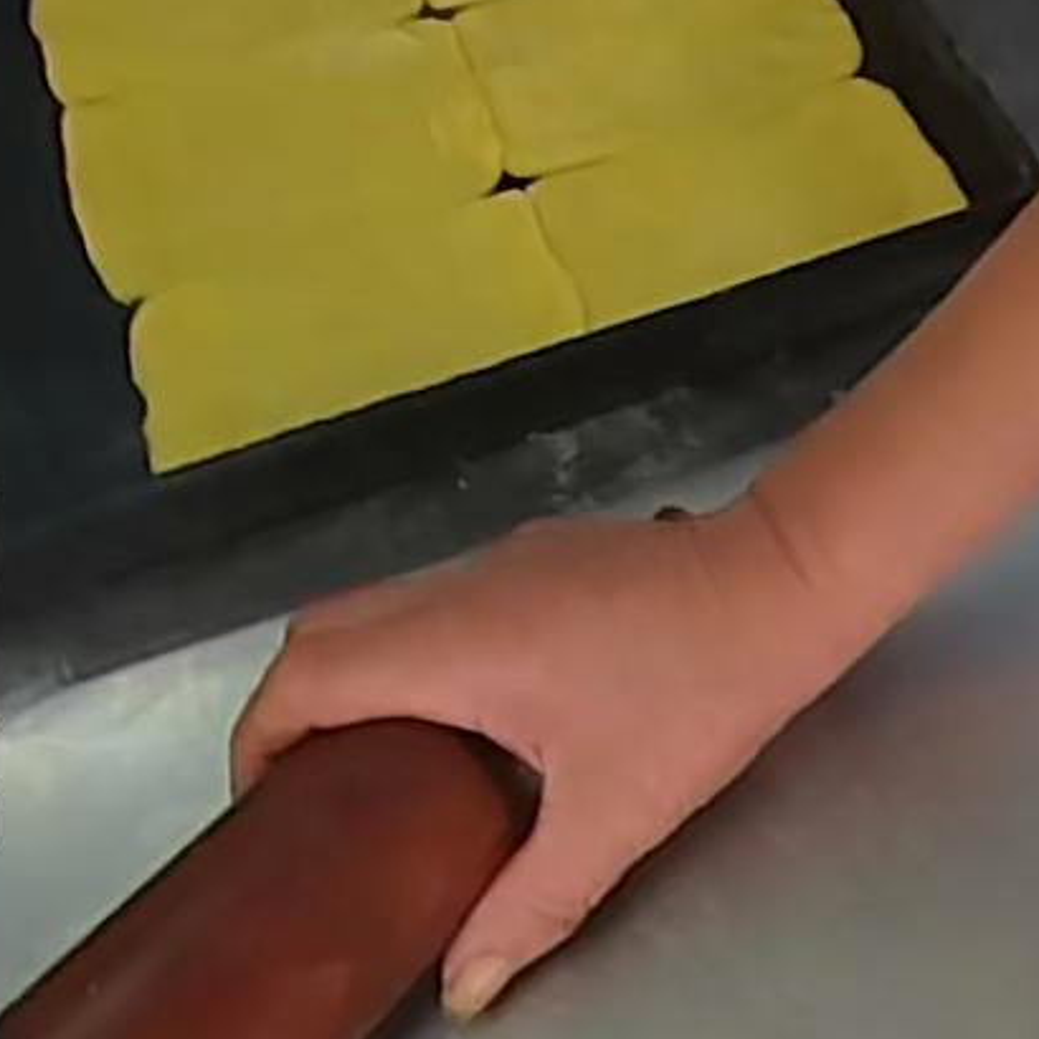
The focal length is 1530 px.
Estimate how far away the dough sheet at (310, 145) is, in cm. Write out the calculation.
Edge pixels: (72, 215), (483, 95)
Real span ≈ 15.3 cm
Span in the image = √((483 - 72)² + (215 - 95)²) = 428 px
Distance = focal length × real span / span in the image = 1530 × 15.3 / 428 = 54.7 cm
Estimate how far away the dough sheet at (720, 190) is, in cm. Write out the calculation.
Edge pixels: (556, 260), (927, 140)
Real span ≈ 13.7 cm
Span in the image = √((927 - 556)² + (260 - 140)²) = 390 px
Distance = focal length × real span / span in the image = 1530 × 13.7 / 390 = 53.7 cm
